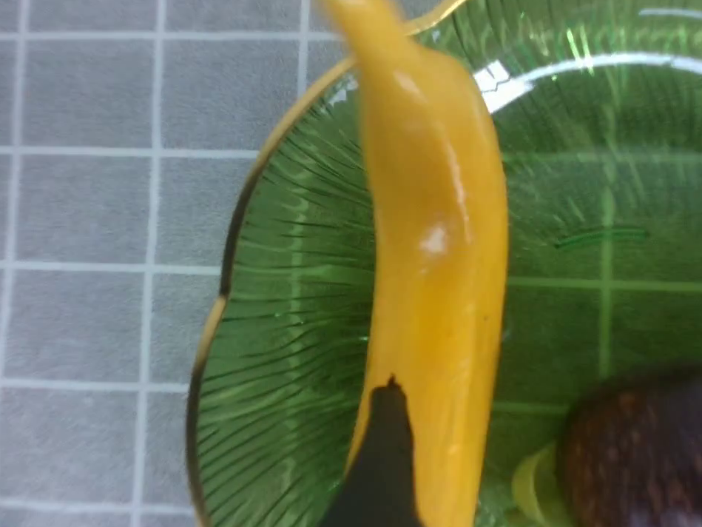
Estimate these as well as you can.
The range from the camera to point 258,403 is 20.1 centimeters.
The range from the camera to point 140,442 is 22.0 centimeters.
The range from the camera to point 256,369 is 20.2 centimeters.
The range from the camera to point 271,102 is 22.5 centimeters.
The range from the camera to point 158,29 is 23.1 centimeters.
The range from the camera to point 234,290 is 19.6 centimeters.
